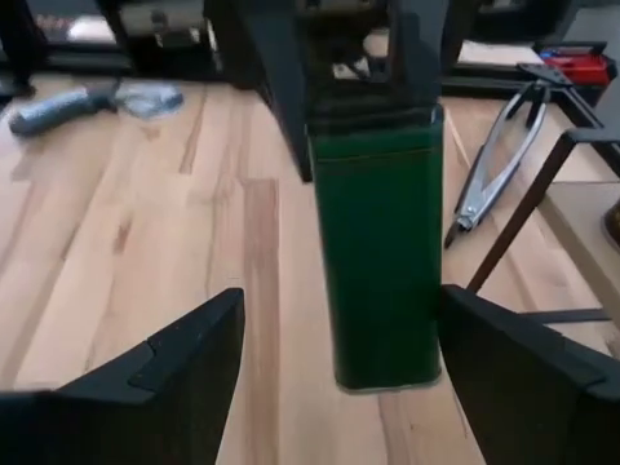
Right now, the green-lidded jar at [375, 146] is 0.04 m from the gripper tips.
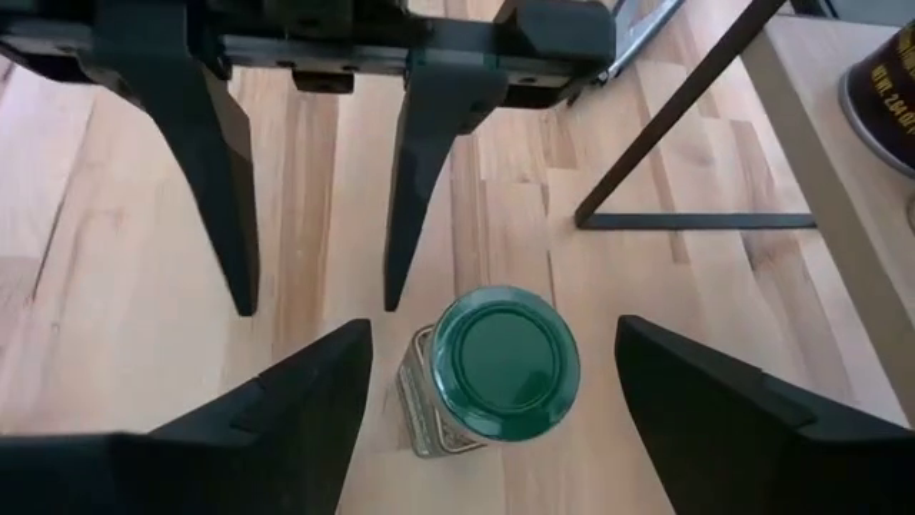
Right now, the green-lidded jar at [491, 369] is 0.03 m from the gripper tips.
